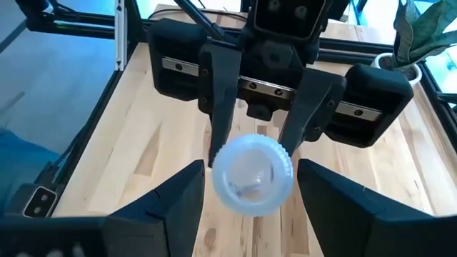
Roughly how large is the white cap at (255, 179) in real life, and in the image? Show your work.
Actual size ≈ 3.2 cm
Opposite edges: (230, 141), (275, 208)
Apparent size = √((275 − 230)² + (208 − 141)²) = 81 px
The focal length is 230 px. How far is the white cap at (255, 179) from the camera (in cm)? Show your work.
Distance from the camera = focal length × actual size ÷ apparent size = 230 × 3.2 ÷ 81 = 9.1 cm
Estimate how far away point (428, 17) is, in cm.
39.1
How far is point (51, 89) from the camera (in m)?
1.50
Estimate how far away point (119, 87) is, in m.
0.51
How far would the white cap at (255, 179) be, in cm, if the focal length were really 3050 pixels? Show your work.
Distance from the camera = focal length × actual size ÷ apparent size = 3050 × 3.2 ÷ 81 = 120.5 cm
